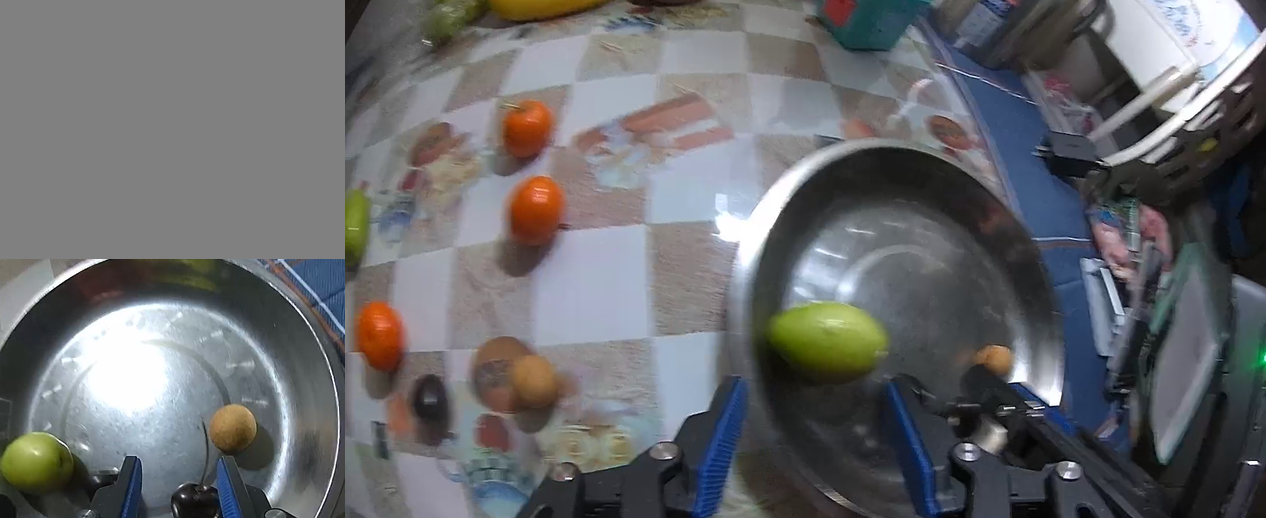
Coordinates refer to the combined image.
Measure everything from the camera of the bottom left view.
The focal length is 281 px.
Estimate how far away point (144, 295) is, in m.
0.194
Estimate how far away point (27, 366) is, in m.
0.189
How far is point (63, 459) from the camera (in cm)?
14.9
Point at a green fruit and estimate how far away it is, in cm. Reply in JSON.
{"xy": [37, 462], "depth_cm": 14.1}
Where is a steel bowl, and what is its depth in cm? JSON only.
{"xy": [324, 370], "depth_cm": 13.2}
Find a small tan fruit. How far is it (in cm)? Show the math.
Position in the image: (232, 429)
Edge pixels: (210, 439), (255, 417)
Span in the image = √((255 - 210)² + (439 - 417)²) = 50 px
Actual span ≈ 2.6 cm
Depth = focal length · actual span / span in the image = 281 · 2.6 / 50 = 14.6 cm
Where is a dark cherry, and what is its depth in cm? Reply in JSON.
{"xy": [194, 506], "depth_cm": 13.3}
